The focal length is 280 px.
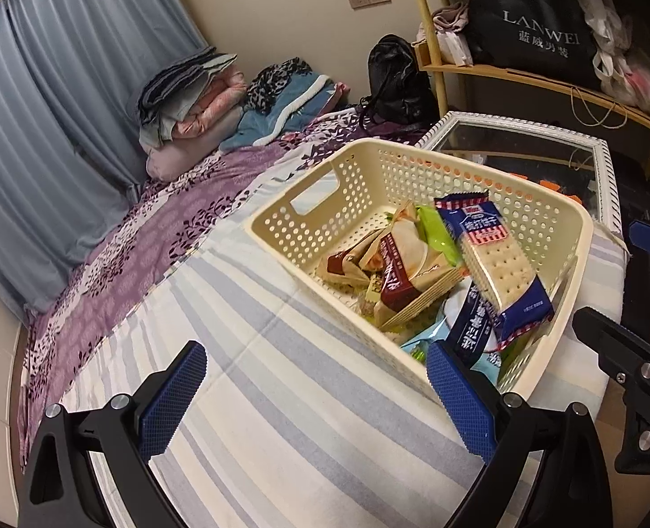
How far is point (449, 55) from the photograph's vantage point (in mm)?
491

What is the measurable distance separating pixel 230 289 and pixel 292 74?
1.140m

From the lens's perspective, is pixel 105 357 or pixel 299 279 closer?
pixel 299 279

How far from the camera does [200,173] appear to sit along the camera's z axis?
1045mm

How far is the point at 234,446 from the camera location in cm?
22.8

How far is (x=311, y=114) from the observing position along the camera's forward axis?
3.455ft

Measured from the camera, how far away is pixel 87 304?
2.419 feet

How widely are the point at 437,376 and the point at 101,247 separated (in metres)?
1.505

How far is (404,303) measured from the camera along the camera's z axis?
194mm

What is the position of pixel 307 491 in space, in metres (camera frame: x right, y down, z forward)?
(-0.013, 0.199, 0.180)

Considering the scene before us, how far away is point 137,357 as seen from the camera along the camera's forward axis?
1.236ft

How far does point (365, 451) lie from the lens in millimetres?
191

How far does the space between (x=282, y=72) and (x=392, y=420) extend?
134.3 cm

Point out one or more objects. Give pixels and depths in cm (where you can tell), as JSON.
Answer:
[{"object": "black LANWEI bag", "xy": [536, 23]}, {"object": "cream perforated basket", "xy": [353, 175], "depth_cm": 34.6}, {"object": "blue cracker pack", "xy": [500, 269], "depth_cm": 15.8}, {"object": "green pack", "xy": [440, 235], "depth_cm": 23.1}, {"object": "brown wafer pack", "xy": [402, 264], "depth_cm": 20.1}, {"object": "striped bedsheet", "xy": [295, 421], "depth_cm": 23.2}]

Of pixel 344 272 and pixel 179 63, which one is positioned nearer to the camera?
pixel 344 272

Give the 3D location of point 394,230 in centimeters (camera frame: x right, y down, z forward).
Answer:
(5.7, -2.7, 21.9)

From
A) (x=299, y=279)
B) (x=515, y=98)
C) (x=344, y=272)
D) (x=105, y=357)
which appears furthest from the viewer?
(x=515, y=98)

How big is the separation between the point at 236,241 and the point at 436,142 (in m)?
0.453
